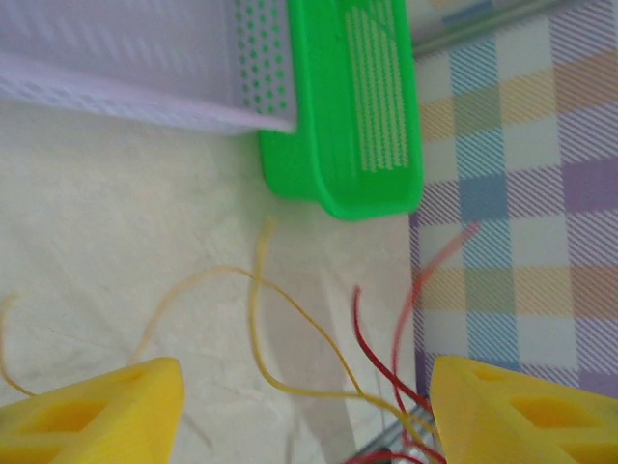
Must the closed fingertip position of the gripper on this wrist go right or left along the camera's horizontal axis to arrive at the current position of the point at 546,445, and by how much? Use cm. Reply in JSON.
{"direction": "right", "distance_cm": 3.5}

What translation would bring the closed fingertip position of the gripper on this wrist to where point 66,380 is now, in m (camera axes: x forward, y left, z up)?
(0.167, 0.165, -0.067)

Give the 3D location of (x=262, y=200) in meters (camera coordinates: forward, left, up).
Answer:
(0.423, 0.046, 0.036)

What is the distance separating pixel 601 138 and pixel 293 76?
575 millimetres

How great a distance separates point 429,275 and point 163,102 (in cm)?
67.4

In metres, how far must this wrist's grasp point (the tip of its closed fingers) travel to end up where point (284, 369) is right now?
0.363

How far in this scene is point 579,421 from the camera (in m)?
0.064

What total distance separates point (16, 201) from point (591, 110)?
0.795 m

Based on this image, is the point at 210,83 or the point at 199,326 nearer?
the point at 199,326

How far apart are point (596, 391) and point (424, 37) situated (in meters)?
0.720

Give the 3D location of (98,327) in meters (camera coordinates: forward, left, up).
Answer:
(0.280, 0.152, -0.070)

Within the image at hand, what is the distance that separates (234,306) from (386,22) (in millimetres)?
447

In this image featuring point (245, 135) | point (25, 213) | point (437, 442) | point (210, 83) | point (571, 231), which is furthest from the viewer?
point (437, 442)

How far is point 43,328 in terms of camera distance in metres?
0.252

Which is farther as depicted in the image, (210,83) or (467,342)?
(467,342)

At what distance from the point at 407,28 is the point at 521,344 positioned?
570mm

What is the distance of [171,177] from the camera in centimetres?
33.6

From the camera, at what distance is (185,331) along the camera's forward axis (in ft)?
1.106

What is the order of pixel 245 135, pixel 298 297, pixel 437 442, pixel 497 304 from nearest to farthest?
pixel 245 135
pixel 298 297
pixel 497 304
pixel 437 442

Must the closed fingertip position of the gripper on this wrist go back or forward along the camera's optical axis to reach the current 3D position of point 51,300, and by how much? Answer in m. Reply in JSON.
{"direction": "forward", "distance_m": 0.164}

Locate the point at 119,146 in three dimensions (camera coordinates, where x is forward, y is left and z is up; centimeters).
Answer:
(30.0, 14.7, 6.9)

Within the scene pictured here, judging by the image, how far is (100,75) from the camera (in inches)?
11.42

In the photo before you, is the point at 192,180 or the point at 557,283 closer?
the point at 192,180

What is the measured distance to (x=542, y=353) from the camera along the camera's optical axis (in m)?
0.662

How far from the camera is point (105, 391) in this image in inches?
2.87

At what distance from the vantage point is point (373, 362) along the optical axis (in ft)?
1.917

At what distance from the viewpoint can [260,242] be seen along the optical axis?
41.6 centimetres
